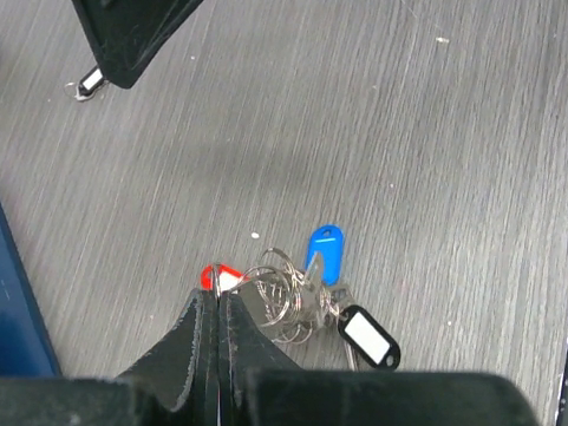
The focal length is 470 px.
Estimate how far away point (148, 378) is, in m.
0.079
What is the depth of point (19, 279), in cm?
37.9
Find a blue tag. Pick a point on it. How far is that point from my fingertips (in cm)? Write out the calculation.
Where the fingertips would meet: at (217, 299), depth ≈ 14.9 cm
Blue tag: at (327, 240), depth ≈ 29.6 cm
Forward = object depth − fingertip depth = 29.6 − 14.9 = 14.7 cm
Right of the fingertips ≈ 6.7 cm
Down from the fingertips ≈ -2.0 cm
Straight-line distance = √(forward² + right² + down²) = √(14.7² + 6.7² + (-2.0)²) = 16.3 cm
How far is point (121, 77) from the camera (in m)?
0.180
